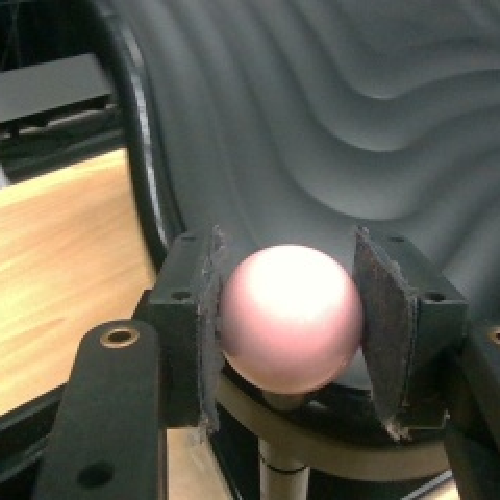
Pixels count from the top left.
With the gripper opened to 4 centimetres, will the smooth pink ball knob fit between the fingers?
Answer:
Yes
